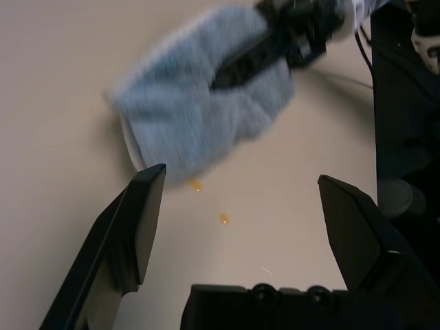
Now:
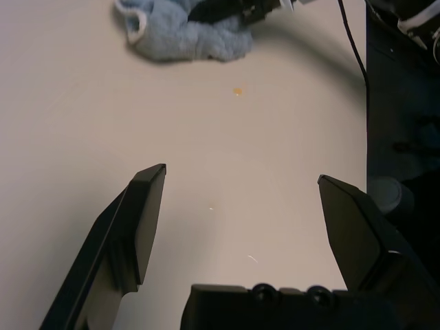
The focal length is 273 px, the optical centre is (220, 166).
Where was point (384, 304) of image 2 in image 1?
on the gripper
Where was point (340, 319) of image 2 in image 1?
on the gripper
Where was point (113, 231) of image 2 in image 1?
on the gripper
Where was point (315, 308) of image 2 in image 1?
on the gripper
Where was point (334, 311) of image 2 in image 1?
on the gripper
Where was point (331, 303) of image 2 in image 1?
on the gripper
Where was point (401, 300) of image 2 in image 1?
on the gripper
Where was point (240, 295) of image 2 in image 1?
on the gripper
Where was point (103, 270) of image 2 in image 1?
on the gripper
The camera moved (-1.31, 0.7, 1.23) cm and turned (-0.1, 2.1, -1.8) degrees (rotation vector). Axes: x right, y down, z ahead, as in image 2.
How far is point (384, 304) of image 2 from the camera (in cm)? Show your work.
Same point in image 1: it moves with the camera, so can't triangulate
Depth by eye ≈ 5.9 cm
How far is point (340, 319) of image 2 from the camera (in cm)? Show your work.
Same point in image 1: it moves with the camera, so can't triangulate
Depth by eye ≈ 5.6 cm
